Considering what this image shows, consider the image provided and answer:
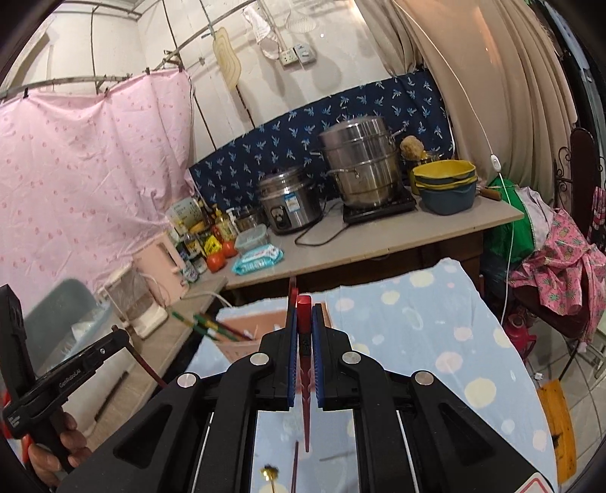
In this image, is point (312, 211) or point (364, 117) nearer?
point (364, 117)

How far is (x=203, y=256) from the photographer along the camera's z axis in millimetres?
1004

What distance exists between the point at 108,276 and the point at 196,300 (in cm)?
39.9

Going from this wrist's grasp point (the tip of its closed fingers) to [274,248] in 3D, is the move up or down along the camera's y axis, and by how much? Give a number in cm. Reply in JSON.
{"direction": "up", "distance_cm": 6.1}

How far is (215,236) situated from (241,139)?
0.532 metres

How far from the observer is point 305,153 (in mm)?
1103

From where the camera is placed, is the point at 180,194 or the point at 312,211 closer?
the point at 312,211

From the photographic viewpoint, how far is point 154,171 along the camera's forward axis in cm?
98.2

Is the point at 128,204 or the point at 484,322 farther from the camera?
the point at 128,204

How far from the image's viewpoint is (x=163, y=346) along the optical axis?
0.542 metres

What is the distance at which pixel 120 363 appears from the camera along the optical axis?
1.436 feet

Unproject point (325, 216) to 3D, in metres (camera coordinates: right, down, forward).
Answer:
(0.095, -0.176, 1.072)

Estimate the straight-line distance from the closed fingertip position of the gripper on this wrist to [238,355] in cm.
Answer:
26.2

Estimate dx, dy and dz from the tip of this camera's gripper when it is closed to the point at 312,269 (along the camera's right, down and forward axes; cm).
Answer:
(2.2, 0.9, 58.2)

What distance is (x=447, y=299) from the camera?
42.2cm

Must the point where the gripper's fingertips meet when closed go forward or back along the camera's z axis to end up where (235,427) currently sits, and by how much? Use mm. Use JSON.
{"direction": "back", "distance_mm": 81}

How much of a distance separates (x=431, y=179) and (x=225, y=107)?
1.177 meters

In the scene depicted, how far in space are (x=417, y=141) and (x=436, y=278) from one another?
60.9cm

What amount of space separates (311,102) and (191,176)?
0.827 meters

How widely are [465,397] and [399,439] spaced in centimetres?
32.6

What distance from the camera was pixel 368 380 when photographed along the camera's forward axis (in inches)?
2.61

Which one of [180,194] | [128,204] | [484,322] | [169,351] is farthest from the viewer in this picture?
[180,194]

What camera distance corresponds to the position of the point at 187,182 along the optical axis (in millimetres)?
1241

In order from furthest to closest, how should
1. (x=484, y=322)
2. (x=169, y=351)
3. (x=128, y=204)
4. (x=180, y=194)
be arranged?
1. (x=180, y=194)
2. (x=128, y=204)
3. (x=169, y=351)
4. (x=484, y=322)

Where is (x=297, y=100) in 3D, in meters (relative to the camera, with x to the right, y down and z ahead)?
(-0.036, -0.828, 1.064)

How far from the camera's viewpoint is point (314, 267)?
70.8 cm

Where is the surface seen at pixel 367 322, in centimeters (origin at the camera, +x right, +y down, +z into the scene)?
(12.9, 14.0, 45.9)
